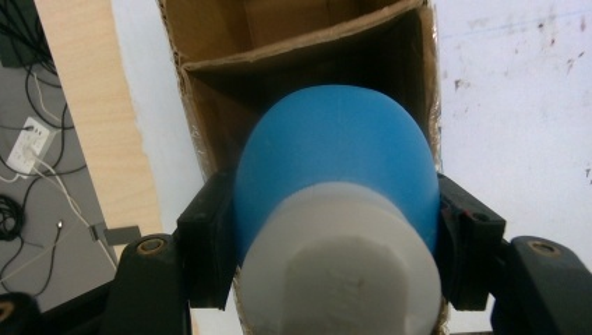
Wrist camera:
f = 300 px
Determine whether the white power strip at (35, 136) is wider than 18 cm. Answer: nope
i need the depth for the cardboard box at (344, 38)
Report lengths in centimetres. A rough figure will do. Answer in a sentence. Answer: That's 12 cm.
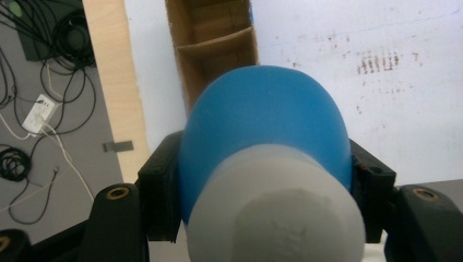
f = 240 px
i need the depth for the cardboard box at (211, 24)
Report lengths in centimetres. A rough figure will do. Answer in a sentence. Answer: That's 44 cm.
